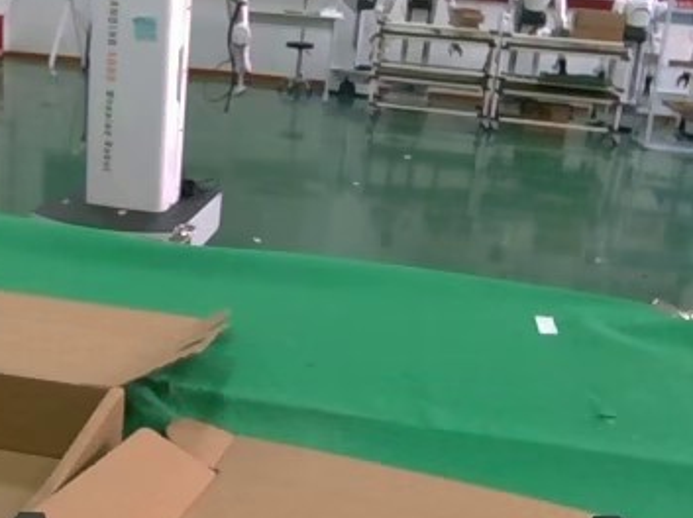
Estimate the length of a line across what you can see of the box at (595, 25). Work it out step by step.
True span ≈ 38.7 cm
Edge pixels: (574, 23), (623, 28)
Span in pixels = √((623 - 574)² + (28 - 23)²) = 49 px
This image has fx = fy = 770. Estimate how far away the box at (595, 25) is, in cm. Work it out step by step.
Depth = focal length × true span / span in pixels = 770 × 38.7 / 49 = 608.1 cm
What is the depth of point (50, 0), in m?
7.107
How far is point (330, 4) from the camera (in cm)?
673.9
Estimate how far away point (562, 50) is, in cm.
615.8
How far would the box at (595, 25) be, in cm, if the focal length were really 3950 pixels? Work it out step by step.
Depth = focal length × true span / span in pixels = 3950 × 38.7 / 49 = 3119.7 cm
